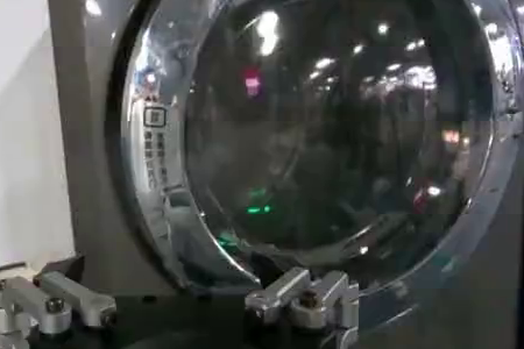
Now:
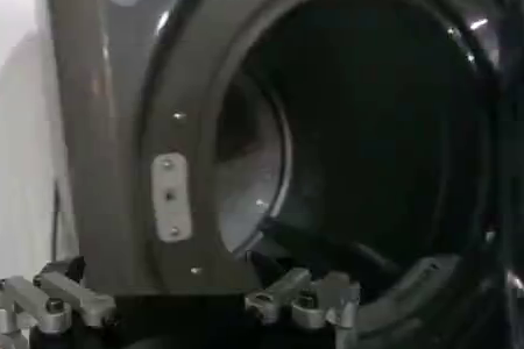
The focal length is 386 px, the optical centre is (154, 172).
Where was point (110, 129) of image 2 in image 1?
[88, 91]
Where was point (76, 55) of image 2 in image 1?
[65, 31]
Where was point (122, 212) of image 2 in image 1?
[97, 155]
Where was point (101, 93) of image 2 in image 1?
[82, 62]
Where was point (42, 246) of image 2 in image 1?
hidden
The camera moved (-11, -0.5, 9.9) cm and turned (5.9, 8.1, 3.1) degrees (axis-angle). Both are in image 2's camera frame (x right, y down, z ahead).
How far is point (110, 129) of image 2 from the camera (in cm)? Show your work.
Same point in image 1: (88, 91)
Lens distortion: small
Corrected for the turn = (88, 91) rotated by (-5.9, -8.1, -3.1) degrees = (28, 135)
Parallax in x = 28 - 110 = -82 px
Pixels from centre = 28 - 154 = -126 px
Depth = (focal length * move right - pixels from centre * move ahead) / parallax = (386 * (-11) - (-126) * 9.9) / (-82) = (-4246 - (-1247.4)) / (-82) = -2998.6 / (-82) = 36.6 cm
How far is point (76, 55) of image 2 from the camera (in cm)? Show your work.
Same point in image 1: (65, 31)
Lens distortion: small
Corrected for the turn = (65, 31) rotated by (-5.9, -8.1, -3.1) degrees = (2, 76)
Parallax in x = 2 - 76 = -74 px
Pixels from centre = 2 - 154 = -152 px
Depth = (focal length * move right - pixels from centre * move ahead) / parallax = (386 * (-11) - (-152) * 9.9) / (-74) = (-4246 - (-1504.8)) / (-74) = -2741.2 / (-74) = 37.0 cm
